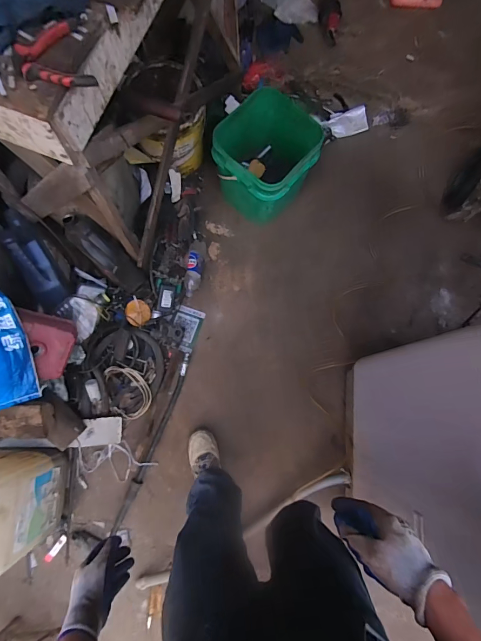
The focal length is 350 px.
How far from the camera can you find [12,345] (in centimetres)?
96.2

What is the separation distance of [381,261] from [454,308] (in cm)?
35.6

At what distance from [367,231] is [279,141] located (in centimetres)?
49.5

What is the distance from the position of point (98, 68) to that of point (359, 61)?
4.593 ft

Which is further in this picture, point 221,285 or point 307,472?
point 221,285

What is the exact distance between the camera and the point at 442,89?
155.5 cm

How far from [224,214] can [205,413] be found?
2.607 feet

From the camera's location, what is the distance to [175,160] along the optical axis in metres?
1.306

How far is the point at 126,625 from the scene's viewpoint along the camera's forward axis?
1259mm

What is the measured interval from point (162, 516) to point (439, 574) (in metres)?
1.055

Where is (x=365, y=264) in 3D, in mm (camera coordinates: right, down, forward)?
(486, -220, 1373)

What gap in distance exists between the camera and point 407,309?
54.01 inches

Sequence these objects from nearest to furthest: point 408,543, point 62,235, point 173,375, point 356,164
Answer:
point 408,543, point 62,235, point 173,375, point 356,164

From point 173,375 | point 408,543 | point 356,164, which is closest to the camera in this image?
point 408,543

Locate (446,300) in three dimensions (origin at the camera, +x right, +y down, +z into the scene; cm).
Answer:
(83.0, -8.2, 142.2)

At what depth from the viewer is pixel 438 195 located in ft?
4.804

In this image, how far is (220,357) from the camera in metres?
1.344

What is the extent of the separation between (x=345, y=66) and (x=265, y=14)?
412 mm

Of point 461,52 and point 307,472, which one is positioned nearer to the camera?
point 307,472

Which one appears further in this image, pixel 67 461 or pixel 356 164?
pixel 356 164

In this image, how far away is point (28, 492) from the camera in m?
0.988

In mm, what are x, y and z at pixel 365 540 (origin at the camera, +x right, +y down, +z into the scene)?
(157, 276, 443)

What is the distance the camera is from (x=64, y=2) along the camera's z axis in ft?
2.034
